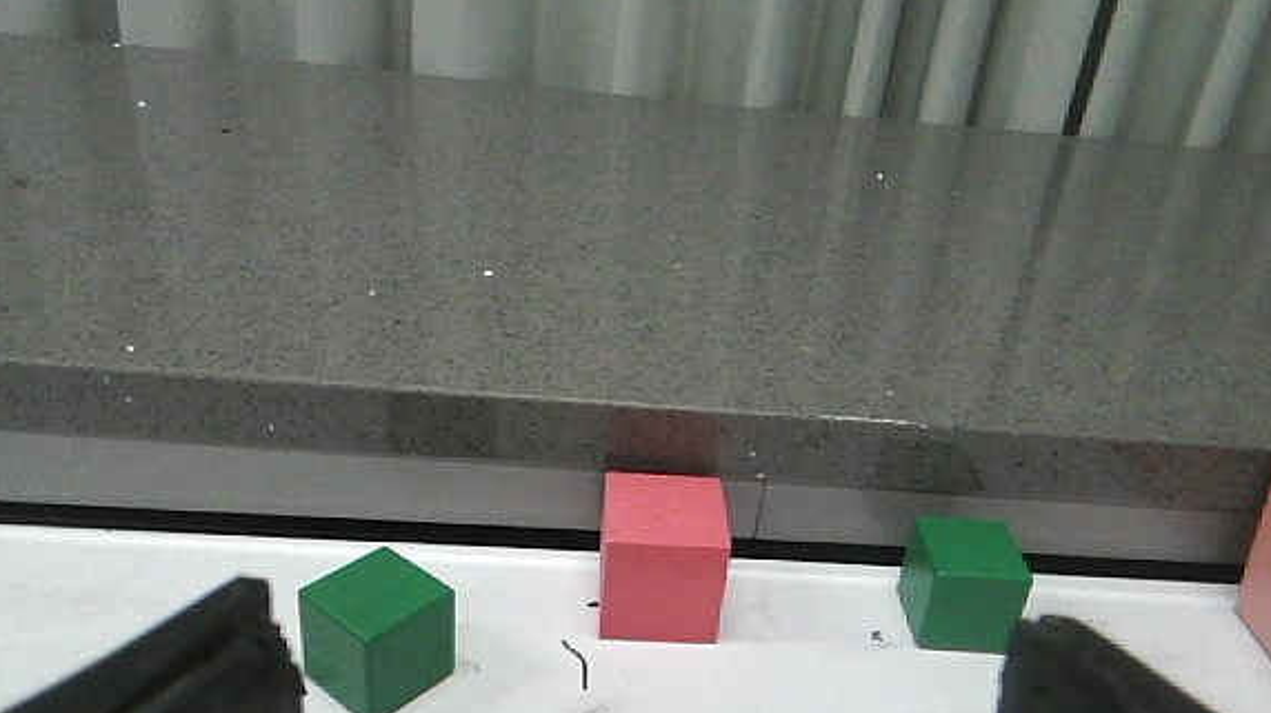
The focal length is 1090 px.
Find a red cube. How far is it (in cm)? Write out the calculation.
Pixel: (663, 523)
Opposite edges: (661, 641), (669, 477)
Apparent size = √((669 - 661)² + (641 - 477)²) = 164 px
Physical size ≈ 8.1 cm
Depth = focal length × physical size / apparent size = 1090 × 8.1 / 164 = 53.8 cm
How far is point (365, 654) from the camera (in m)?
0.45
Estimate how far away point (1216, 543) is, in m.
0.61
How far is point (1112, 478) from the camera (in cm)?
58.1
